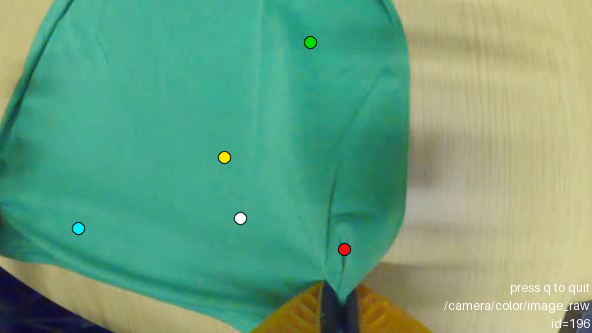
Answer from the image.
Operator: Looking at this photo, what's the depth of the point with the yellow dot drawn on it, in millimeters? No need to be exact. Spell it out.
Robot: one hundred ninety-one millimetres
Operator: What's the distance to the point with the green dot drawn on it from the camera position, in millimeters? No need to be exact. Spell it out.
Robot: one hundred eighty-two millimetres
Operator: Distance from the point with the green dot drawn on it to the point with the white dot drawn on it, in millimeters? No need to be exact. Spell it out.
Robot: one hundred twenty-five millimetres
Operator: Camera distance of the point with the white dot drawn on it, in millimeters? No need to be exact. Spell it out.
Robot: one hundred eighty-six millimetres
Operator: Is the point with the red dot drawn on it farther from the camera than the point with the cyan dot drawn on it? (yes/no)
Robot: no
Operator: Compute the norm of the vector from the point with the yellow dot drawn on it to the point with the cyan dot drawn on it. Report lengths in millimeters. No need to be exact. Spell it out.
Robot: one hundred fifty millimetres
